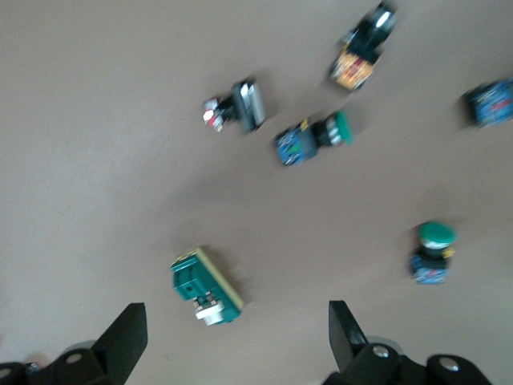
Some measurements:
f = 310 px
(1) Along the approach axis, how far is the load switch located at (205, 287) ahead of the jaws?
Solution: Around 9.6 in.
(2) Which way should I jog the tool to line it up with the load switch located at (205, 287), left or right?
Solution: Left.
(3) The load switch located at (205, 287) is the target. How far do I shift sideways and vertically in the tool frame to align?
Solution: Left by 2.3 in; down by 3.7 in.
